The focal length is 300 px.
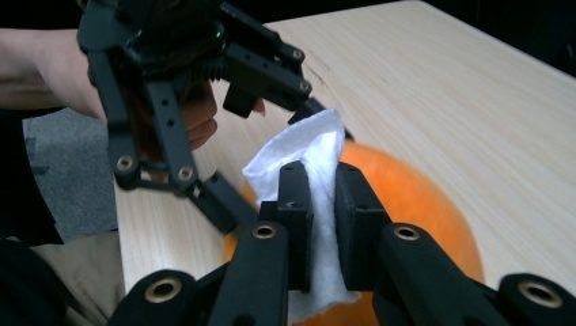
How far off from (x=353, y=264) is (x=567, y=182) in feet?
1.09

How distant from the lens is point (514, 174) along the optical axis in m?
0.29

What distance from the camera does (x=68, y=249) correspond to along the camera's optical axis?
31.2cm

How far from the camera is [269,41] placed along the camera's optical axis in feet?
0.54

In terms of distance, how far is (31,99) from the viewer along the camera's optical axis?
202 mm

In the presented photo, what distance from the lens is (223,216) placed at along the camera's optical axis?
0.12 meters

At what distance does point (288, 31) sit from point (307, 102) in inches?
14.64

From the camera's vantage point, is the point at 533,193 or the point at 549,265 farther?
the point at 533,193

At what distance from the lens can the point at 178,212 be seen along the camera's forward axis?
25.3cm

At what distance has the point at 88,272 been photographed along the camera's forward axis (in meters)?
0.29

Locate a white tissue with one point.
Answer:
[309,163]

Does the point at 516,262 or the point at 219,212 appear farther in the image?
the point at 516,262

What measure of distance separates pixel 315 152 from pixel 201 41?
0.08m

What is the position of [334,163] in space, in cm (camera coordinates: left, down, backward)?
(-1.7, 0.0, -10.7)

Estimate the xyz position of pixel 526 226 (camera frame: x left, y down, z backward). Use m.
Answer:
(-0.206, 0.055, -0.253)

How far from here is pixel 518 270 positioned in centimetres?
22.6

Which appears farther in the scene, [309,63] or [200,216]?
[309,63]

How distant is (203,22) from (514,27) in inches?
64.77
